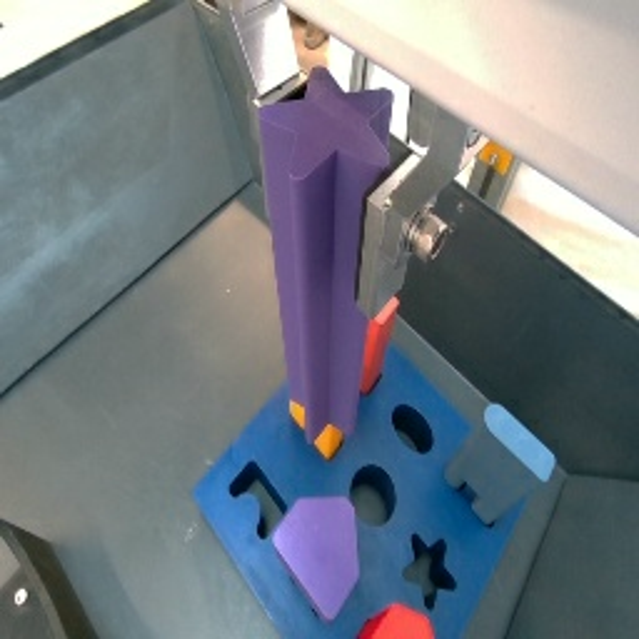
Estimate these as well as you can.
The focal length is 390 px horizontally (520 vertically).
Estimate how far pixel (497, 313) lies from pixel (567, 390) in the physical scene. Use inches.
3.4 inches
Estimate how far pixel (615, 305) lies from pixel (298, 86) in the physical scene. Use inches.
13.5 inches
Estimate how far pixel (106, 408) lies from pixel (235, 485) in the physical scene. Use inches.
7.2 inches
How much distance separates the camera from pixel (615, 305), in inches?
13.3 inches
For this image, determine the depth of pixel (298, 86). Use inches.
5.1 inches
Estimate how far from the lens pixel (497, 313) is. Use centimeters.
41.1 centimeters
